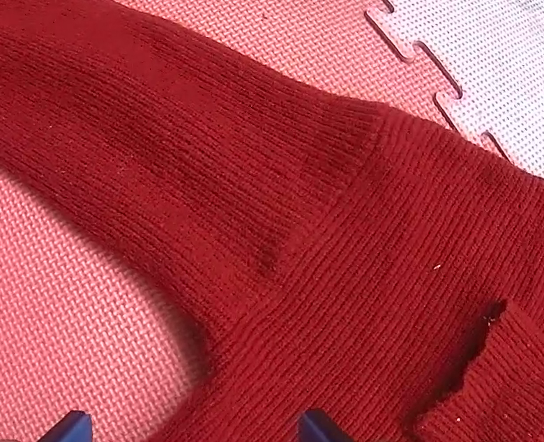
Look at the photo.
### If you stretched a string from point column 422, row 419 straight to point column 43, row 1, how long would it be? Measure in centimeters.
36.2 cm.

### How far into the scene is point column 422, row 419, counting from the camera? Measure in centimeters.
25.4 cm.

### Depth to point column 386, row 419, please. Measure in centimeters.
26.5 cm.

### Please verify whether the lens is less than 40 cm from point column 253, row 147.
Yes.

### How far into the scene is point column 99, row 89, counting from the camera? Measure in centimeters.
29.4 cm.

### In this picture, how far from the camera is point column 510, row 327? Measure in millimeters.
267 mm.

